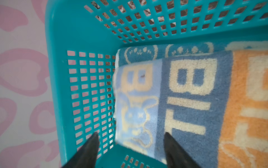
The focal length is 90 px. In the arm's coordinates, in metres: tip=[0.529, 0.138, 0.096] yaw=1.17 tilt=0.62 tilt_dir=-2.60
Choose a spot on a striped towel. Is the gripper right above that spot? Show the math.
Striped towel: pixel (195, 95)
Going straight down, the gripper lands at: (144, 120)
Offset right in the picture ≈ 0.055 m
Offset up in the picture ≈ 0.039 m
Picture right, in the arm's axes = (cos(yaw), sin(yaw)) = (cos(1.17), sin(1.17)) = (0.390, 0.921)
Picture up, in the arm's axes = (-sin(yaw), cos(yaw)) = (-0.921, 0.390)
Move = offset right * picture right + offset up * picture up = 0.055 * (0.390, 0.921) + 0.039 * (-0.921, 0.390) = (-0.014, 0.066) m
New position = tip + move = (0.529, 0.138) + (-0.014, 0.066) = (0.515, 0.204) m
Length of the move = sqrt((-0.014)^2 + 0.066^2) = 0.067 m
Lined up (within 0.02 m)? 0.067 >= 0.02, so no
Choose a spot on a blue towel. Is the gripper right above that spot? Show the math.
Blue towel: pixel (144, 50)
Going straight down, the gripper lands at: (144, 120)
Offset right in the picture ≈ -0.007 m
Offset up in the picture ≈ 0.089 m
Picture right, in the arm's axes = (cos(yaw), sin(yaw)) = (cos(1.17), sin(1.17)) = (0.390, 0.921)
Picture up, in the arm's axes = (-sin(yaw), cos(yaw)) = (-0.921, 0.390)
Move = offset right * picture right + offset up * picture up = -0.007 * (0.390, 0.921) + 0.089 * (-0.921, 0.390) = (-0.085, 0.028) m
New position = tip + move = (0.529, 0.138) + (-0.085, 0.028) = (0.444, 0.166) m
Length of the move = sqrt((-0.085)^2 + 0.028^2) = 0.089 m
Lined up (within 0.02 m)? 0.089 >= 0.02, so no
